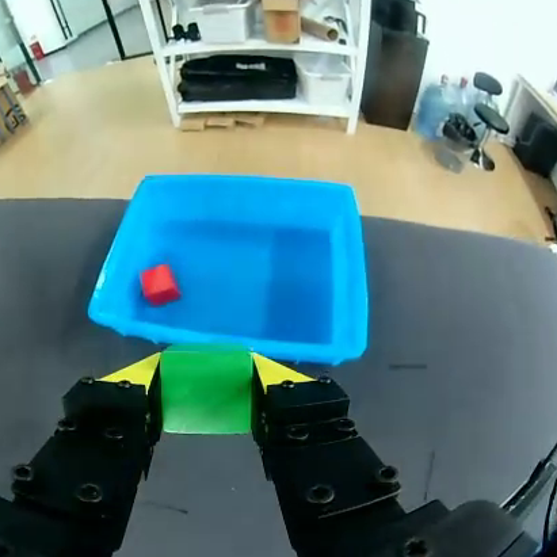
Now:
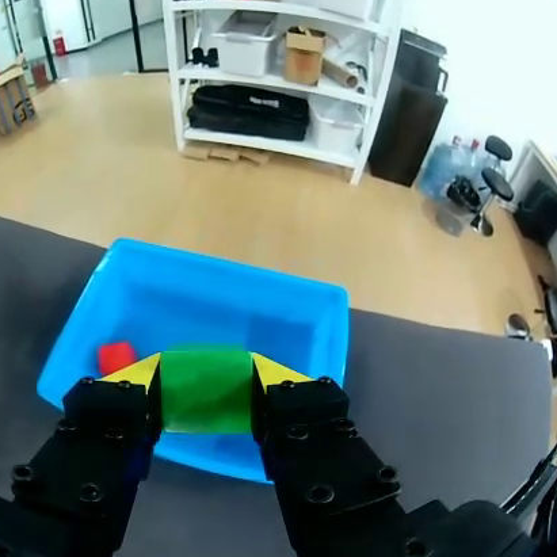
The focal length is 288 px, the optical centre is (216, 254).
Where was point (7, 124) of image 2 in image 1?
[0, 133]
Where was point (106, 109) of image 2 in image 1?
[96, 100]
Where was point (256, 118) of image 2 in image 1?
[246, 83]
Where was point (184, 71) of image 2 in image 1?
[168, 48]
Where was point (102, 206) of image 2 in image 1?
[110, 190]
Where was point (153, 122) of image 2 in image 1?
[145, 104]
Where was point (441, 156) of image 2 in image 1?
[431, 97]
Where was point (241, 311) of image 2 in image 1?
[264, 226]
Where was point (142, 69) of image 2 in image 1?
[125, 56]
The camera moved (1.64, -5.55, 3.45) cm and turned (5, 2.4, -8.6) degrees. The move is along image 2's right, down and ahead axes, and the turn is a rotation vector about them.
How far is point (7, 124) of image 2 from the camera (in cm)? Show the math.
Match in image 1: (0, 133)
Lens distortion: too large to triangulate
Depth by eye: about 202.0 cm
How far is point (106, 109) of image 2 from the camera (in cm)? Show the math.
Match in image 1: (96, 100)
Lens distortion: too large to triangulate
Depth by eye: about 222.4 cm
